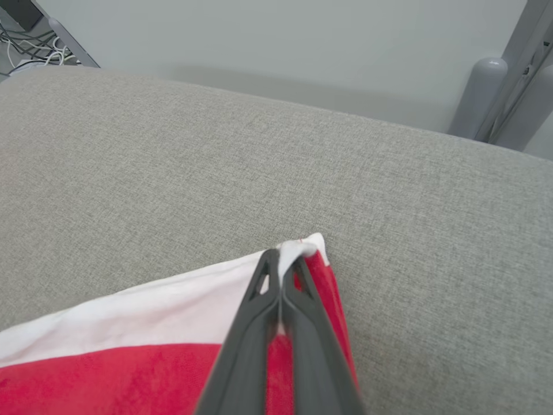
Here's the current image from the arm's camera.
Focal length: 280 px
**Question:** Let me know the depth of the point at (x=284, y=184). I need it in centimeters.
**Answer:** 18.3 cm.

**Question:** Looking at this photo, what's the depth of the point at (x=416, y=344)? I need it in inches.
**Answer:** 4.8 in.

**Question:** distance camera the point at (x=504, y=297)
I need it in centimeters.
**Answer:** 12.6 cm.

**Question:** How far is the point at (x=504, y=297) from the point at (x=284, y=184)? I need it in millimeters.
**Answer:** 129 mm.

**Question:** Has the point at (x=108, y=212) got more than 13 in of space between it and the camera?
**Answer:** No.

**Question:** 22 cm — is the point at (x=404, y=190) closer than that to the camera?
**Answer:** Yes.

